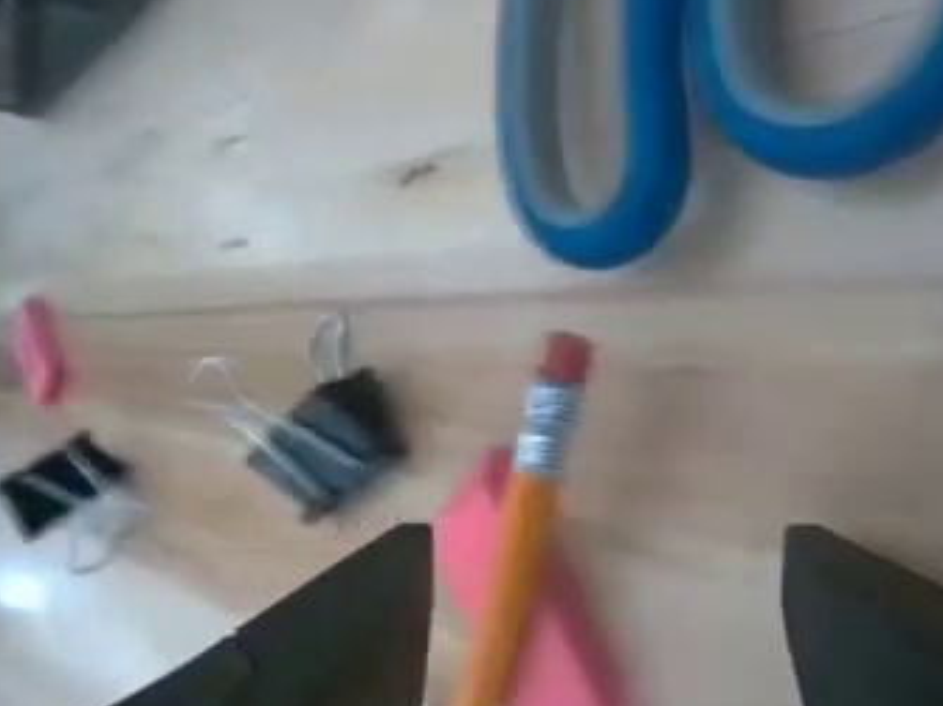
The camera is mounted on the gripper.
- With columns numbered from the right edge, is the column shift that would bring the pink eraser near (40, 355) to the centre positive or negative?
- Negative
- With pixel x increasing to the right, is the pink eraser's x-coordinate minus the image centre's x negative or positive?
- Negative
